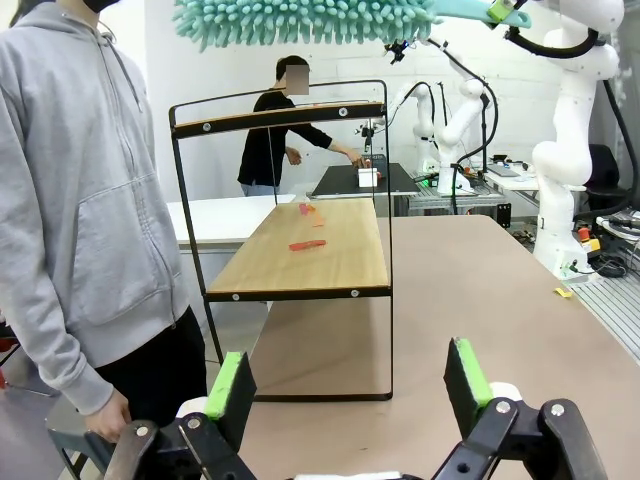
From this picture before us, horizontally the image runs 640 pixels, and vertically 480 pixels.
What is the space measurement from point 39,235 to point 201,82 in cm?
261.7

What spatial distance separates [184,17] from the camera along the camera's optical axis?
303 millimetres

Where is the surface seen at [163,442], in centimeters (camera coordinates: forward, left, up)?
(8.8, 4.6, -5.7)

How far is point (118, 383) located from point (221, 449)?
51.4cm

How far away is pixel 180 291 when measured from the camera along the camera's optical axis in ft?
1.933

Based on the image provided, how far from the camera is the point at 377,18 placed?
306 mm

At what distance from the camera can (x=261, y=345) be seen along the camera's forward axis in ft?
1.796

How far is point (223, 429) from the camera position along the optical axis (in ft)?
0.328

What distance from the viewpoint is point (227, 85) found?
3090 millimetres

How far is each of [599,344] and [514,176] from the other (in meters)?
2.095

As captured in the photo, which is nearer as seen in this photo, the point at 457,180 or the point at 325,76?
the point at 457,180

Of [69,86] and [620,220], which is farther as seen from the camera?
[620,220]

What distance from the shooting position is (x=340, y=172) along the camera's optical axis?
2.556 metres

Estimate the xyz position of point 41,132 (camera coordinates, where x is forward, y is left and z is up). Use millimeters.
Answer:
(315, 321, 130)

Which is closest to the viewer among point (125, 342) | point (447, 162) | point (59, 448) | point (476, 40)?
point (125, 342)

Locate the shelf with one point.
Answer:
(301, 251)

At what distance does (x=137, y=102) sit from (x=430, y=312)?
1.998 ft

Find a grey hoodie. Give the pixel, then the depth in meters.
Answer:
(91, 200), 0.398 meters

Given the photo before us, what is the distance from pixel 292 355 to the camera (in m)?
0.517
